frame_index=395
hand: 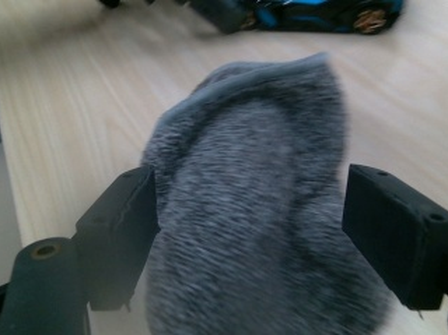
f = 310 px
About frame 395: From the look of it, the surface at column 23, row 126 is 22.2 cm from the camera.
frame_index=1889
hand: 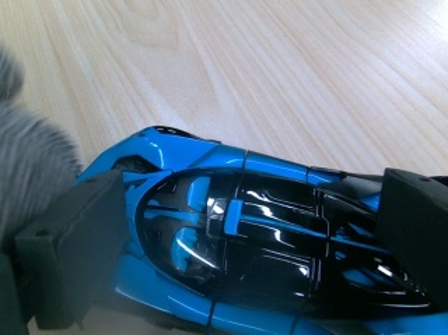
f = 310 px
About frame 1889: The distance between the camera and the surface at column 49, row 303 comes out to 5.9 cm.
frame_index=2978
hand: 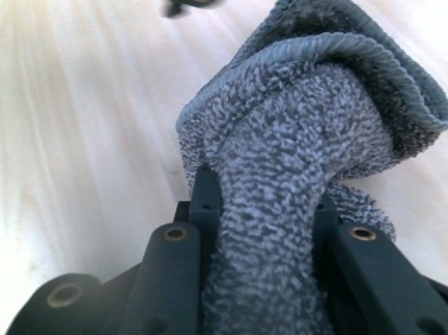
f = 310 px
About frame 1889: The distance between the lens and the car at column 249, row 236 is 9.5 cm.
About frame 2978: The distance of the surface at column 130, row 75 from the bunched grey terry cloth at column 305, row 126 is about 15.5 cm.
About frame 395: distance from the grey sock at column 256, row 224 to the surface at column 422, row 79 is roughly 14.0 cm
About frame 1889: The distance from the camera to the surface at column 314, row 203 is 10.2 cm.
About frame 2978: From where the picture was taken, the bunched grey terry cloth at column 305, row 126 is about 7.4 cm away.
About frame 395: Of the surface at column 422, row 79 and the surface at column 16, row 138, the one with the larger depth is the surface at column 16, row 138.
